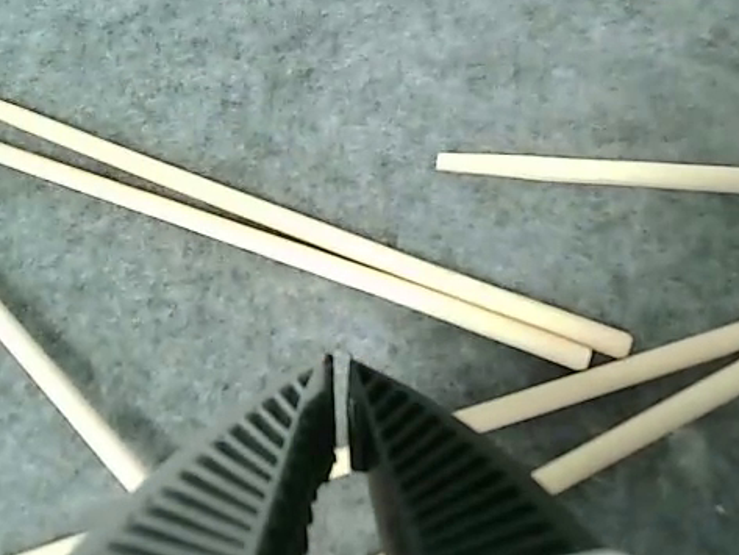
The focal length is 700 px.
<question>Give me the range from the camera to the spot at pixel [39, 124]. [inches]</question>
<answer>7.7 in.</answer>
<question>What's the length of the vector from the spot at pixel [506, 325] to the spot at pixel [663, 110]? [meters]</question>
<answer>0.064 m.</answer>
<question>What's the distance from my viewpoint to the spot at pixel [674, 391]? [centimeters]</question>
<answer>14.7 cm.</answer>
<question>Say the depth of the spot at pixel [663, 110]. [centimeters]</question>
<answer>16.3 cm.</answer>
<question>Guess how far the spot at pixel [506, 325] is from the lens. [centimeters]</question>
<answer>15.5 cm.</answer>
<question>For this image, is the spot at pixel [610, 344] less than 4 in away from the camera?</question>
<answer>No.</answer>
